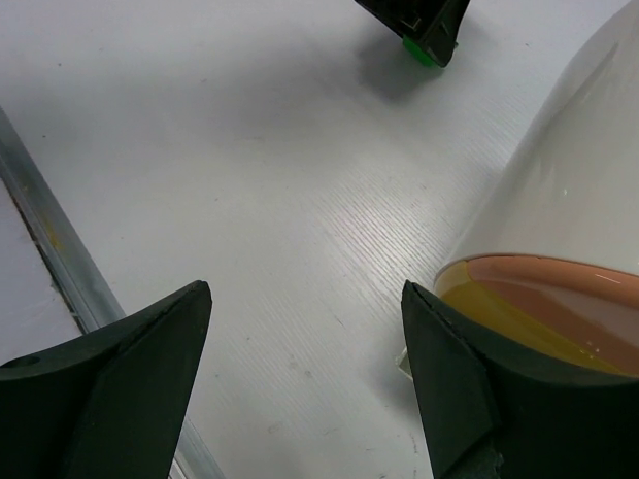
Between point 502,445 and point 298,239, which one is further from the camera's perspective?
point 298,239

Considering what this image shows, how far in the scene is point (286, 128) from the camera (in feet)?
1.377

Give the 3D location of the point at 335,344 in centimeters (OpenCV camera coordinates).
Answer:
(1.4, 9.2, 35.3)

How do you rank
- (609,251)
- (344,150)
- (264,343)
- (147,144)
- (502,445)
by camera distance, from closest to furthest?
(502,445) → (609,251) → (264,343) → (344,150) → (147,144)

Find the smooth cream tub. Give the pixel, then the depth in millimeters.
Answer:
[570, 169], 162 millimeters

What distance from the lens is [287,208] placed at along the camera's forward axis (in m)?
0.395

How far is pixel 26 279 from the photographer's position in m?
0.402

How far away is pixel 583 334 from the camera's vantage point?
0.535ft

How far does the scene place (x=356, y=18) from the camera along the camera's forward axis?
0.448 metres

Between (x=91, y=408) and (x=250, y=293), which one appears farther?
(x=250, y=293)

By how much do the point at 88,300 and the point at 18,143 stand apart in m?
0.212

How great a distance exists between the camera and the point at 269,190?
40.2cm

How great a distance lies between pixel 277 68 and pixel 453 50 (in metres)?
0.183

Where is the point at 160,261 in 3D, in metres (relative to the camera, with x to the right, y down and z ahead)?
(-0.156, 0.021, 0.395)

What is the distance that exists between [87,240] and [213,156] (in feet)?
0.509

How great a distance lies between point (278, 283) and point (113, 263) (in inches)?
6.67

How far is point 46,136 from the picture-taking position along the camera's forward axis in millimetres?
454

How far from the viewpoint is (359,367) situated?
1.132ft
